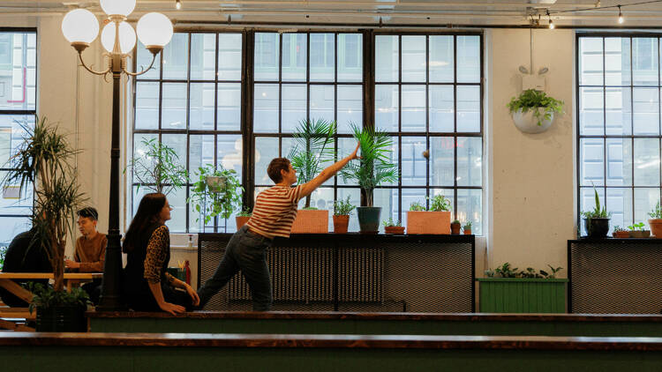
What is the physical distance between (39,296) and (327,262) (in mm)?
3543

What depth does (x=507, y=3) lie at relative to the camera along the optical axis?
7168 millimetres

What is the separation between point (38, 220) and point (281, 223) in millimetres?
1686

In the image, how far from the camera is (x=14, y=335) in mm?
2631

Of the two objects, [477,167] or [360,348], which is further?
[477,167]

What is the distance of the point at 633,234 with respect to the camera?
7.37 metres

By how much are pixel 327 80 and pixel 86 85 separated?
278 centimetres

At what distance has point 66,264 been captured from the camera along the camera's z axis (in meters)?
5.28

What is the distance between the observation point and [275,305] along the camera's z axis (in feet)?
23.9

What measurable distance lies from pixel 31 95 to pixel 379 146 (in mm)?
4178

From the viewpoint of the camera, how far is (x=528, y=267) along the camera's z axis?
288 inches

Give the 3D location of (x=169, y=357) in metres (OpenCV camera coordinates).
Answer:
(-0.65, 0.69, 2.64)

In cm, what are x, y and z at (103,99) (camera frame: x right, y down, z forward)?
(-259, -99, 745)

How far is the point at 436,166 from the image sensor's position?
7844 millimetres

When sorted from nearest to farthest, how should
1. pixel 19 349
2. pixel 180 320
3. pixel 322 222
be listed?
1. pixel 19 349
2. pixel 180 320
3. pixel 322 222

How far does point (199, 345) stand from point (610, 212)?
6.42m

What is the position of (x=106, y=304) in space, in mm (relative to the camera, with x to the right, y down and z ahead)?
(-1385, 732, 4031)

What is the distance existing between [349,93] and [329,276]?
221cm

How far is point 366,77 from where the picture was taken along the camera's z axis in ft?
25.6

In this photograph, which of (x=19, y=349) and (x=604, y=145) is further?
(x=604, y=145)

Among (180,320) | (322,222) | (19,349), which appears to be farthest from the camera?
(322,222)

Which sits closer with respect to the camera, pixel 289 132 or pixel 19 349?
pixel 19 349

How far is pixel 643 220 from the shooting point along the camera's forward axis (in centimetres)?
780
